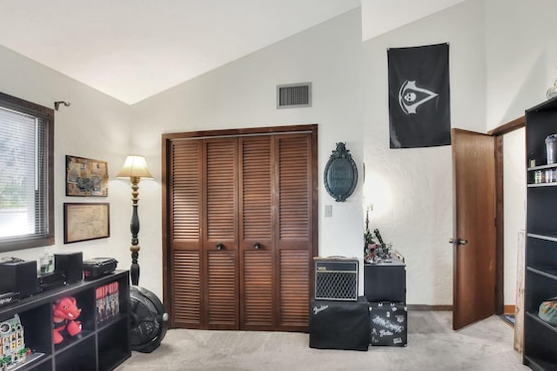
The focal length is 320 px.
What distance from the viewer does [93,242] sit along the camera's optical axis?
9.68 ft

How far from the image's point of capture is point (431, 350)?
2.79 meters

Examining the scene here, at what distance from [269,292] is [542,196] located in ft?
8.13

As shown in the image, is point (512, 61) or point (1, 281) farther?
point (512, 61)

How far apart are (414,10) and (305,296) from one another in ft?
11.1

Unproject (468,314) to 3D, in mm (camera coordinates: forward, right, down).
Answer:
(3341, 1997, 1356)

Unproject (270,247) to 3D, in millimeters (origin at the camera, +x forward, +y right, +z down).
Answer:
(3200, -83, 614)

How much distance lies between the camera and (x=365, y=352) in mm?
2747

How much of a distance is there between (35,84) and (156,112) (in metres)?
1.13

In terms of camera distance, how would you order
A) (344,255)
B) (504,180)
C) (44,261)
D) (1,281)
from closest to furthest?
(1,281)
(44,261)
(344,255)
(504,180)

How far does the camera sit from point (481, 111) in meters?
3.80

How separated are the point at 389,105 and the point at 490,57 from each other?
1190 millimetres

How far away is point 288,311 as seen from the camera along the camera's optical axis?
3.16m

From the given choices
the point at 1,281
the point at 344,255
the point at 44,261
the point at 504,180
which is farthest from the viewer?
the point at 504,180

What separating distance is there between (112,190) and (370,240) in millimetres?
2806

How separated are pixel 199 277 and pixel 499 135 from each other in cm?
365

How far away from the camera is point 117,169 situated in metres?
3.28

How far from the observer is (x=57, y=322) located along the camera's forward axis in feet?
7.06

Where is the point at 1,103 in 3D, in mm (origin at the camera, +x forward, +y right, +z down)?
(2198, -1857, -546)

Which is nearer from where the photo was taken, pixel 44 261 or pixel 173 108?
pixel 44 261

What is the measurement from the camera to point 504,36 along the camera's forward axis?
339cm

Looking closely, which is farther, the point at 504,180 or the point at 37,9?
the point at 504,180

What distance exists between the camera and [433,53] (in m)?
3.89
